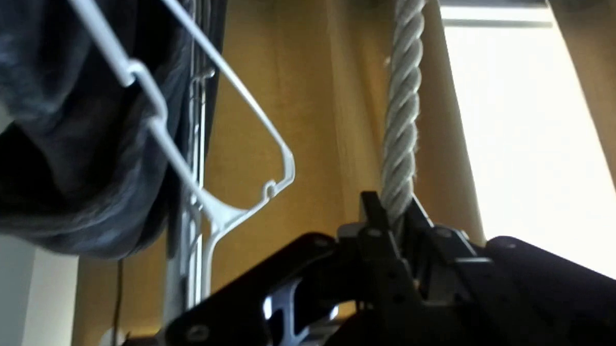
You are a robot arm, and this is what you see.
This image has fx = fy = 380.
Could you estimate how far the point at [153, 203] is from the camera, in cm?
The point at [153, 203] sits about 27.8 centimeters away.

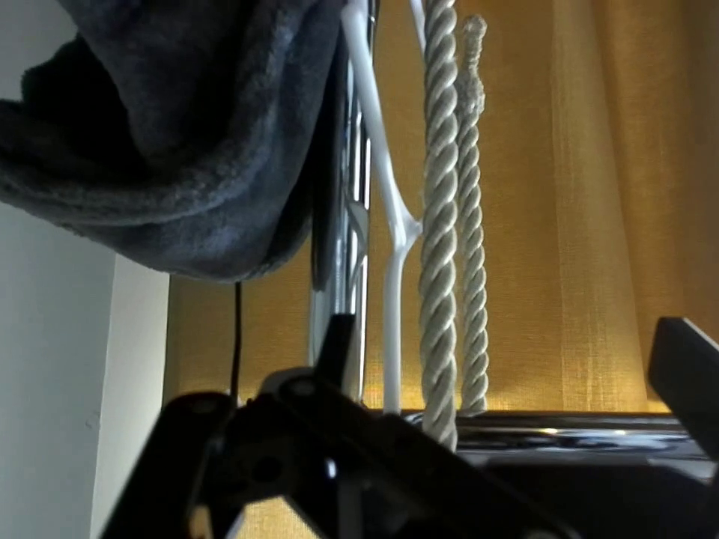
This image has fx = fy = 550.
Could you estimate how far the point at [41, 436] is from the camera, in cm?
The point at [41, 436] sits about 91.8 centimeters away.

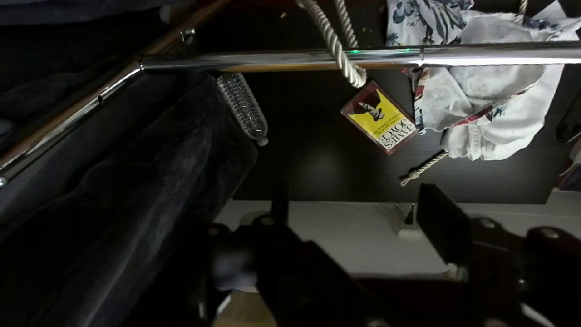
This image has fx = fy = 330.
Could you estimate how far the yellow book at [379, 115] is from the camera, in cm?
The yellow book at [379, 115] sits about 86.4 centimeters away.

